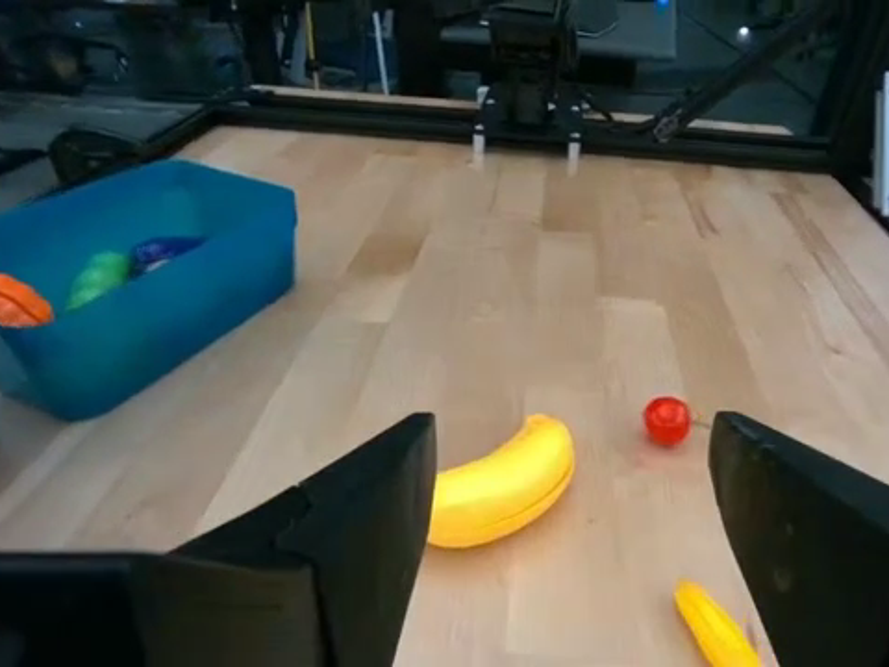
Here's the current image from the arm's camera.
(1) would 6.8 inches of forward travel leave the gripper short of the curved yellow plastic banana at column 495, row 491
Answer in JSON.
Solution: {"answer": false}
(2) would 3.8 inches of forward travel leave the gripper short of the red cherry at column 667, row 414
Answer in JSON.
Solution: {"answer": true}
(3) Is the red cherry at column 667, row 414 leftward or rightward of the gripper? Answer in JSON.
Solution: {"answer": "right"}
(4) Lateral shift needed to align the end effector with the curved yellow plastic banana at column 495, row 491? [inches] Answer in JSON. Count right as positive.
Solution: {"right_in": -0.7}
